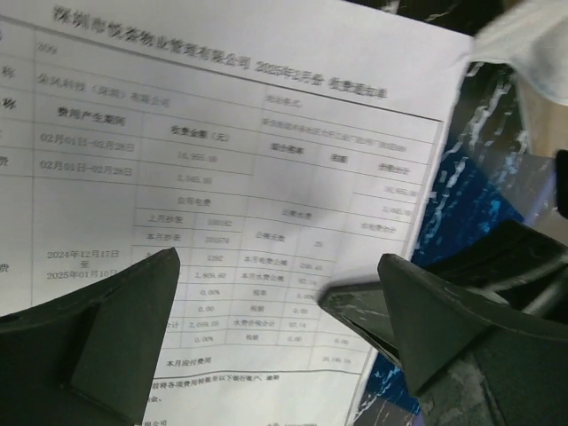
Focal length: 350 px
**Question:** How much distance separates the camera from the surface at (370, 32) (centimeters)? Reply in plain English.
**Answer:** The camera sees the surface at (370, 32) at a depth of 20.6 cm.

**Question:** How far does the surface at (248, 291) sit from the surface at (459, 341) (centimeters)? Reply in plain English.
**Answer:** Measured point to point, the surface at (459, 341) and the surface at (248, 291) are 14.4 cm apart.

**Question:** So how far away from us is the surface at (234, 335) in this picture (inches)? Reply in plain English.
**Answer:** The surface at (234, 335) is at a depth of 8.5 in.

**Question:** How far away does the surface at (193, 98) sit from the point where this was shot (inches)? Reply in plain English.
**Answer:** The surface at (193, 98) sits 6.2 in from the camera.

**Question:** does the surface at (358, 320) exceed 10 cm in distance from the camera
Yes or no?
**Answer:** Yes

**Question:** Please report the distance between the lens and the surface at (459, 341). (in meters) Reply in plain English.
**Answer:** In this image, the depth of the surface at (459, 341) is roughly 0.085 m.

